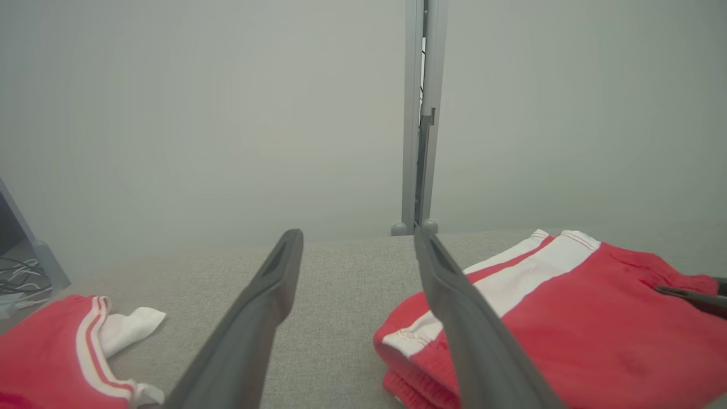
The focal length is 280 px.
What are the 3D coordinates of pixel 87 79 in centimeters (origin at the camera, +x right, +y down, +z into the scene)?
(-53.8, -27.1, 51.1)

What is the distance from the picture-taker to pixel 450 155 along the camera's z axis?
620 mm

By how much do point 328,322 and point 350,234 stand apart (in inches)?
17.60

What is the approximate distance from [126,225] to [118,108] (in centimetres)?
28.3

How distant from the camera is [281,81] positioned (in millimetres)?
533

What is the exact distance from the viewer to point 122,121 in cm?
55.1

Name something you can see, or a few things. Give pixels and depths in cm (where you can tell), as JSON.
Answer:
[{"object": "grey metal post", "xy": [411, 113], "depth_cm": 57.2}, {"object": "garment", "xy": [51, 363]}, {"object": "shorts", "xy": [568, 318], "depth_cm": 23.3}]

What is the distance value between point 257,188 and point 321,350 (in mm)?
488

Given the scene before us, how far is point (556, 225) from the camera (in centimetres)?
69.5

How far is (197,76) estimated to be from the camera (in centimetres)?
52.2

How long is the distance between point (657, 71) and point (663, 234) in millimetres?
407

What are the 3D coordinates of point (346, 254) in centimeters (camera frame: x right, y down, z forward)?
(-2.2, 4.7, 35.7)

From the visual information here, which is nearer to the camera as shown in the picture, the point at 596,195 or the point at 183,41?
the point at 183,41

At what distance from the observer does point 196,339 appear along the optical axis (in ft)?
0.77

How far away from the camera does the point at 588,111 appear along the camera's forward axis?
1.881 feet

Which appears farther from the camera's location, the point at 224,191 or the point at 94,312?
the point at 224,191

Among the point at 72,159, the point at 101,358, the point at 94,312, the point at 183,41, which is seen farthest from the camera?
the point at 72,159

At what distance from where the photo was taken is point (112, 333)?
0.740 feet
